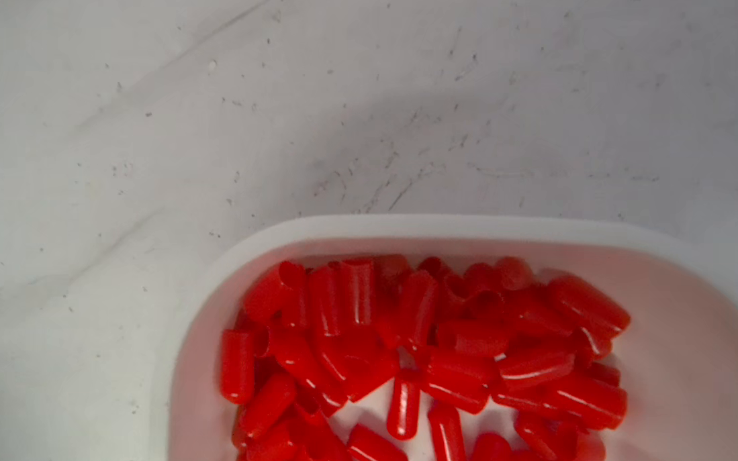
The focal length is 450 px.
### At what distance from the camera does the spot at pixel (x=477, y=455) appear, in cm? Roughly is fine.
Maybe 18 centimetres.

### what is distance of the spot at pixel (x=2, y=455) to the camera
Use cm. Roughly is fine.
It's 17 centimetres away.

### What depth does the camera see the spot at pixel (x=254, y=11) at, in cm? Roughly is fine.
Estimated at 19 centimetres.

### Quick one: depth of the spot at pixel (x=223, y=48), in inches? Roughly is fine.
Looks like 7 inches.

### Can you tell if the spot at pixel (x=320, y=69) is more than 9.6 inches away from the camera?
no

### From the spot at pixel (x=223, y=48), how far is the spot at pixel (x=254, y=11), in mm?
I get 19 millimetres.

